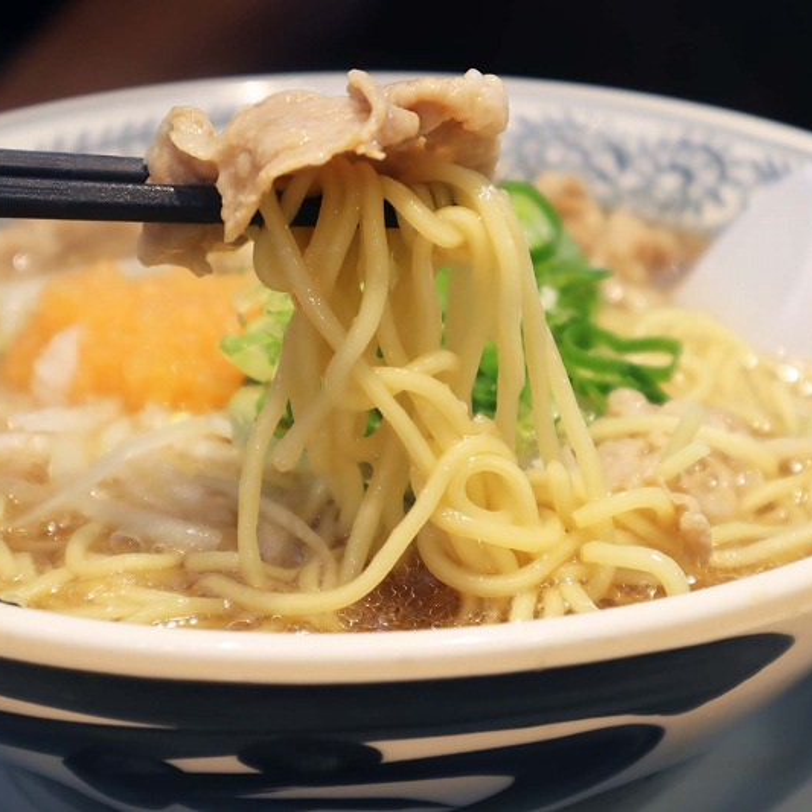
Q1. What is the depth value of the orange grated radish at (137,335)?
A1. The depth is 30.4 centimeters.

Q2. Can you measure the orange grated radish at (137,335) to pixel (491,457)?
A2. Close to 9.3 centimeters.

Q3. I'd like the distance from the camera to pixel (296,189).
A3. Pixel (296,189) sits about 22.5 centimeters away.

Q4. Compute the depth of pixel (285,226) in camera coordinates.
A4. Maybe 22.5 centimeters.

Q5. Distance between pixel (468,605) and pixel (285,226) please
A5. About 6.1 centimeters.

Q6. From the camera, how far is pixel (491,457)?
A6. About 23.4 centimeters from the camera.

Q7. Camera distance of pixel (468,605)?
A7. Roughly 23.8 centimeters.

